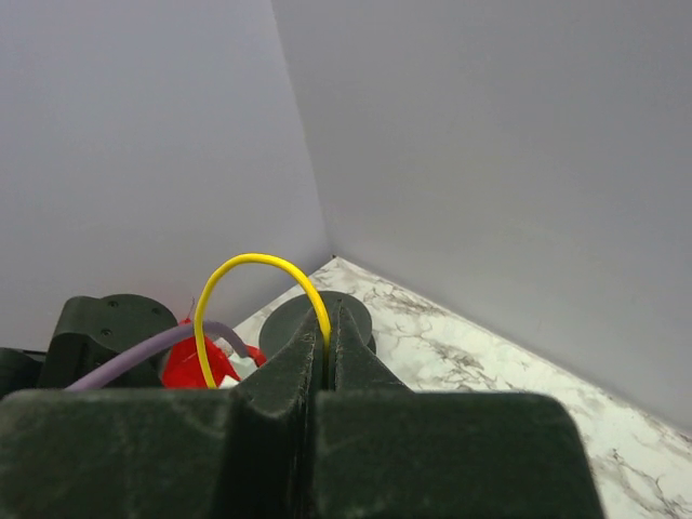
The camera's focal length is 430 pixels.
Tell me the distance between the camera and the point at (335, 83).
About 72.6 cm

For this image, is the camera closer to the point at (543, 112) or not, when compared with the point at (398, 332)?
Yep

So how far is the point at (398, 332) from the point at (543, 112)?
About 45.1 cm

Estimate the distance from the camera to the point at (621, 65).
About 41.8 cm

Would you say the point at (53, 22) sits under 23 cm away from the camera?
Nope

How far off is the point at (218, 91) from whoever took this picture?
About 71.6 cm

Say how far the point at (620, 249) is from the point at (218, 91).
About 64.9 cm

Can you tell if the point at (620, 249) is more than 94 cm away from the camera?
Nope

